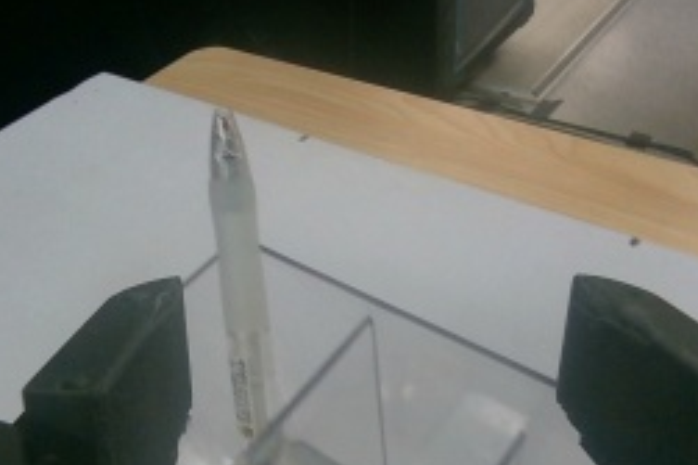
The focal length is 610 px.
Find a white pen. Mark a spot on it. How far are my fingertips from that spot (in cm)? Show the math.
Where the fingertips would meet: pixel (380, 358), depth ≈ 11.2 cm
White pen: pixel (240, 282), depth ≈ 15.2 cm
Forward = object depth − fingertip depth = 15.2 − 11.2 = 4.0 cm
Right of the fingertips ≈ -3.2 cm
Down from the fingertips ≈ -1.7 cm
Distance = √(forward² + right² + down²) = √(4.0² + (-3.2)² + (-1.7)²) = 5.4 cm
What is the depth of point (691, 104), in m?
1.58
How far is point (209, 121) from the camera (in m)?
0.40
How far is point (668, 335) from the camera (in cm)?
8.0
